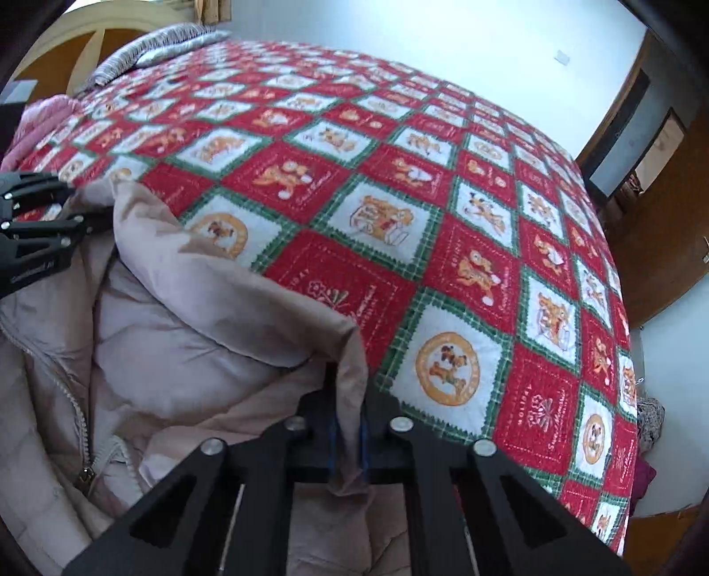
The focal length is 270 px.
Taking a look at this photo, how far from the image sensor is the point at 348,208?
222mm

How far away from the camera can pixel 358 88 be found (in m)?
0.399

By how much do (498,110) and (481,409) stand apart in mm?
865

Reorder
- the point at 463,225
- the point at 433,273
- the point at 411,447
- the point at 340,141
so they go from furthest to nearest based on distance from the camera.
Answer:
the point at 340,141 → the point at 463,225 → the point at 433,273 → the point at 411,447

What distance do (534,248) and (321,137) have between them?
0.916 feet

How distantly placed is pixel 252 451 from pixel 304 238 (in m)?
0.162

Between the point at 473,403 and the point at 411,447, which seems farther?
the point at 473,403

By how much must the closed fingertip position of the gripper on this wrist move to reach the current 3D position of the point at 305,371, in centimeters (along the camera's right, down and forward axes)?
(-2.2, -0.1, 0.9)

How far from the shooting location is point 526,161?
37.4 cm

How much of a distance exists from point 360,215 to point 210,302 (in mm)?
143

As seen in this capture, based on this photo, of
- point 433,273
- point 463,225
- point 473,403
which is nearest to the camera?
point 473,403

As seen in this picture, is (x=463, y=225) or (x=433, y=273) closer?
(x=433, y=273)

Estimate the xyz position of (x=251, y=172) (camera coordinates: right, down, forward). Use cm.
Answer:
(-8.9, -12.2, 22.3)

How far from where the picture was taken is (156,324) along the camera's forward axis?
0.452 feet

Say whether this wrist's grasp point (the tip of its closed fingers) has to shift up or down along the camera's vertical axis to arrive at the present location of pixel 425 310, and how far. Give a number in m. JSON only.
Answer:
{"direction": "up", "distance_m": 0.031}

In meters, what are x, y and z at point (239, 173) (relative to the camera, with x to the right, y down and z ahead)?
(-0.100, -0.120, 0.219)

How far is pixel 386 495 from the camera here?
111 millimetres

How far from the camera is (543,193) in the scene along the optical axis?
325 mm

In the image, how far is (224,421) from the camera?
0.120 m

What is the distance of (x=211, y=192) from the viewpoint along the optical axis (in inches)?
8.04

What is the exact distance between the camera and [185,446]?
102 mm

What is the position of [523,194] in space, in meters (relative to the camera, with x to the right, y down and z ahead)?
(0.253, -0.155, 0.307)

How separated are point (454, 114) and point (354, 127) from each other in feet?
0.963

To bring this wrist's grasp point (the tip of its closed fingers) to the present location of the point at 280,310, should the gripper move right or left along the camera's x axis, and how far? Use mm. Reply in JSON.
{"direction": "left", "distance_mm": 31}

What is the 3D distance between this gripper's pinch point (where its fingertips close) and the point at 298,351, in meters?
0.029
